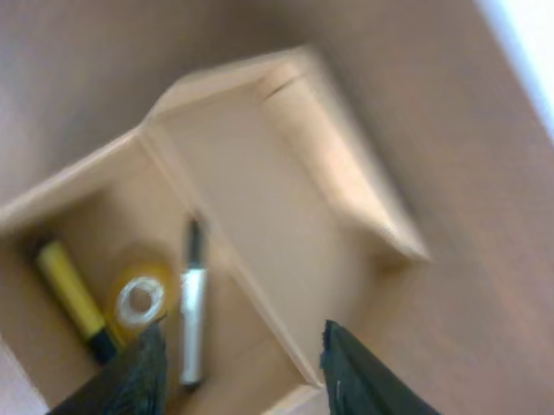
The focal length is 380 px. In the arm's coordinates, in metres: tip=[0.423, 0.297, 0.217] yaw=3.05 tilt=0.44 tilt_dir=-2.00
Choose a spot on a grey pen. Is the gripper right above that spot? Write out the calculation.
Grey pen: pixel (195, 274)
Where the gripper would land: (207, 244)
Gap right in the image ≈ -0.011 m
Gap up in the image ≈ -0.025 m
Image right, in the arm's axes = (cos(yaw), sin(yaw)) = (cos(3.05), sin(3.05)) = (-0.996, 0.091)
Image up, in the arm's axes = (-sin(yaw), cos(yaw)) = (-0.091, -0.996)
Move = gap right × image right + gap up × image up = -0.011 × (-0.996, 0.091) + (-0.025) × (-0.091, -0.996) = (0.013, 0.024) m
New position = tip + move = (0.423, 0.297) + (0.013, 0.024) = (0.436, 0.321) m
Distance to move = √(0.013² + 0.024²) = 0.027 m
Lined up (within 0.02 m)? 0.027 ≥ 0.02, so no
